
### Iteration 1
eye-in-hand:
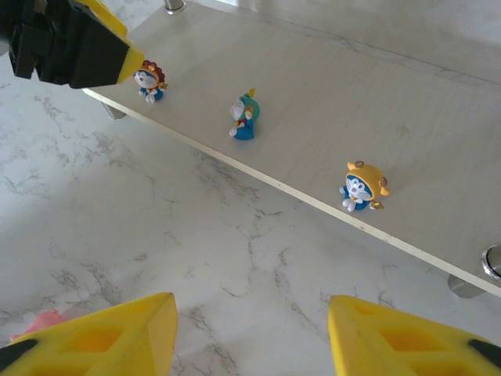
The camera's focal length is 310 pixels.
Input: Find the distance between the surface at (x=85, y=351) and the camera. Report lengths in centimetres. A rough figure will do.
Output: 7 cm.
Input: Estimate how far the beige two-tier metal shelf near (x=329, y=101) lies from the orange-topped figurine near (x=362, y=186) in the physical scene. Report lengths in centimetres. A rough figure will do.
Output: 13 cm.
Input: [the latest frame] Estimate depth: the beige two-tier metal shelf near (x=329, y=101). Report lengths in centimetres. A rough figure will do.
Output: 33 cm.

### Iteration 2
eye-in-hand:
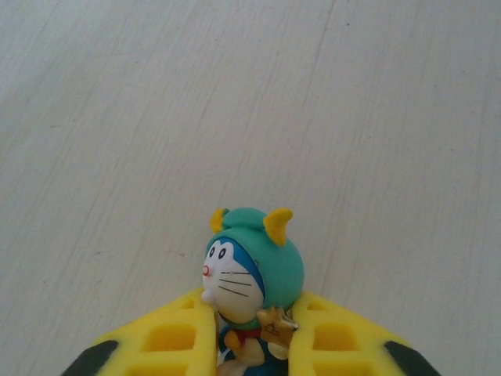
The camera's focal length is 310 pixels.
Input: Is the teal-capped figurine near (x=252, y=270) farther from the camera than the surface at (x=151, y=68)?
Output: No.

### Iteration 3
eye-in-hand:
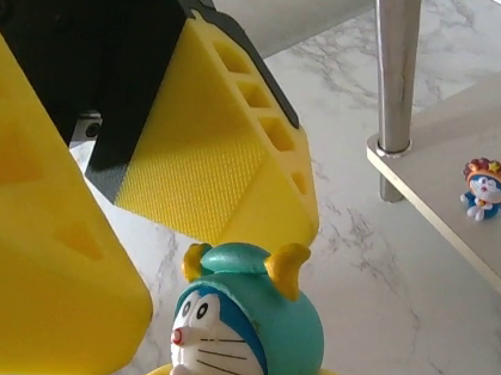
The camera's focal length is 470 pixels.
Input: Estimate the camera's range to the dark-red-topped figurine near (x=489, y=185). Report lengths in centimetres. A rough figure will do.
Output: 32 cm.
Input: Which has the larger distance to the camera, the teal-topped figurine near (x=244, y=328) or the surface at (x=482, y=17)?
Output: The surface at (x=482, y=17).

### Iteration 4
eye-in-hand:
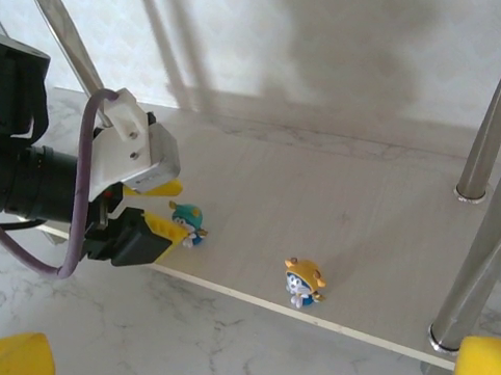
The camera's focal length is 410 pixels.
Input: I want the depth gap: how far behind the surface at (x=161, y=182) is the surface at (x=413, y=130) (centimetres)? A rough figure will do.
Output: 20 cm.
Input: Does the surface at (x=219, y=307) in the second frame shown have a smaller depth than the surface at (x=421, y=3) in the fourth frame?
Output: Yes.
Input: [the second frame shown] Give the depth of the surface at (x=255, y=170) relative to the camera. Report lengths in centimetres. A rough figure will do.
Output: 11 cm.
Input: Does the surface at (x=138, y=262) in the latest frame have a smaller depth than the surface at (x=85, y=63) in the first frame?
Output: No.
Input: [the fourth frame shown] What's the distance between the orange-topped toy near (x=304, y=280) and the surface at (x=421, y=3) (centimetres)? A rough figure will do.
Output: 31 cm.
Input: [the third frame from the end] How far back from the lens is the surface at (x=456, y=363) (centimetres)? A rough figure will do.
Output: 10 cm.
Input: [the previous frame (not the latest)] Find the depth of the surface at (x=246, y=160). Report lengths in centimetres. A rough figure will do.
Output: 11 cm.
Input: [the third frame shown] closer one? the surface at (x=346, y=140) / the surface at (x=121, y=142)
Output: The surface at (x=121, y=142).
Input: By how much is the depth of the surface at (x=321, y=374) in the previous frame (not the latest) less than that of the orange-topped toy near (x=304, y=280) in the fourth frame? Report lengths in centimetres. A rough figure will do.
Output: 24 cm.
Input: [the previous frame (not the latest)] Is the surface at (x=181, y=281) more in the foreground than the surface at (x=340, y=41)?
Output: Yes.
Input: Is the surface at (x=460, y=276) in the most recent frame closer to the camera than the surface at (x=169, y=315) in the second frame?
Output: No.
